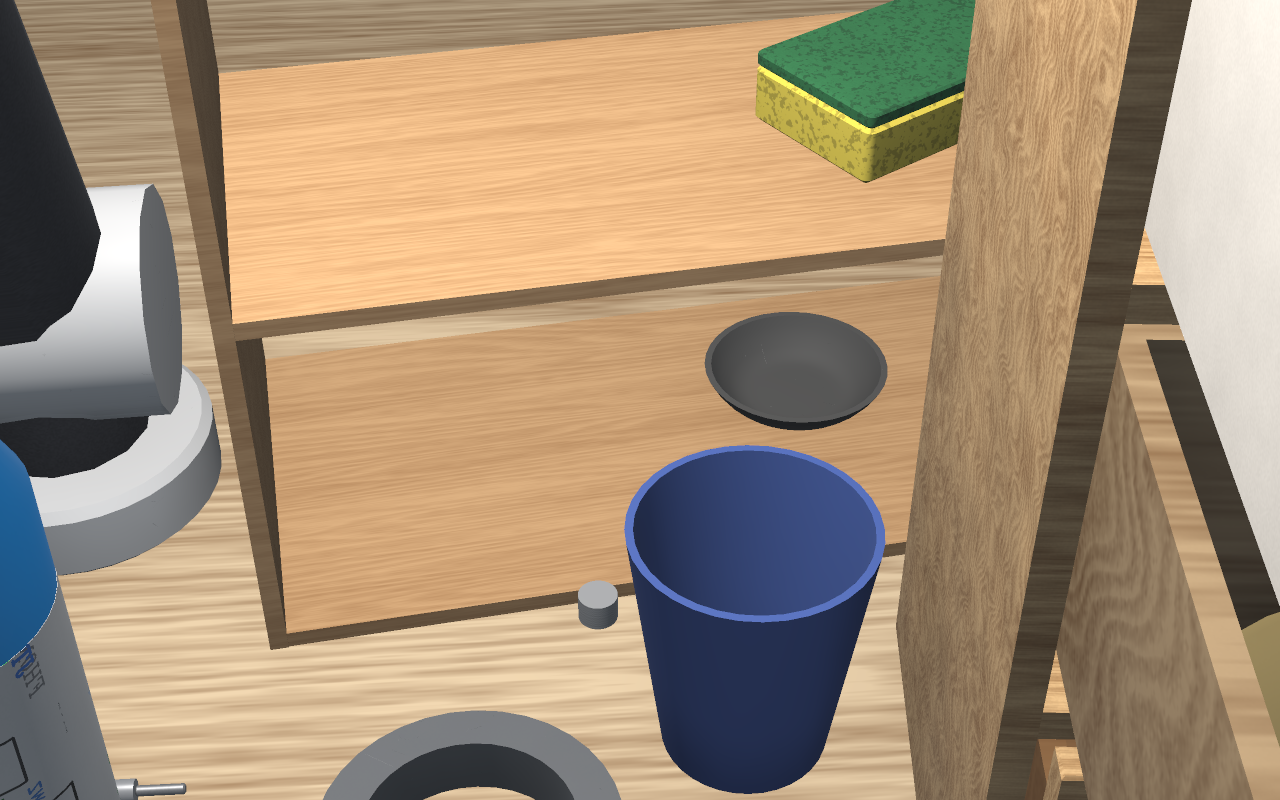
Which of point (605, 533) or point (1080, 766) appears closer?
point (1080, 766)

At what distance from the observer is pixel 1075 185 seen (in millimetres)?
405

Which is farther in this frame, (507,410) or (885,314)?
(885,314)

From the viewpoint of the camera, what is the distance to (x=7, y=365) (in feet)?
2.256

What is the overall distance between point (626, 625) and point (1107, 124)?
389 mm

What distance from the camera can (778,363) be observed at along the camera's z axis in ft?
2.746

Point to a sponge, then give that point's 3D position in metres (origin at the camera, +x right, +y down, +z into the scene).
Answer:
[872, 85], at (0.089, -0.121, 0.681)

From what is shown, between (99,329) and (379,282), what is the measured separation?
12.9 centimetres

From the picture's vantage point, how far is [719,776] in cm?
64.6

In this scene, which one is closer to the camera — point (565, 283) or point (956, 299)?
point (956, 299)

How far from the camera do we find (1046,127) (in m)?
0.438

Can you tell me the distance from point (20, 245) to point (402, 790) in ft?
0.783

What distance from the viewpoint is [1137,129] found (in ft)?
1.215

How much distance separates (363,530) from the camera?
752 millimetres

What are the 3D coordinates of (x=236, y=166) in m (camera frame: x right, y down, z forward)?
(-0.157, -0.091, 0.693)

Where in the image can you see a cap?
(598, 604)

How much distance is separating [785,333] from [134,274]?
1.007 feet

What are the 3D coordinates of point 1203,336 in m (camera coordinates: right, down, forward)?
(0.116, -0.013, 0.365)

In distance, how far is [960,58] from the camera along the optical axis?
69.9 centimetres
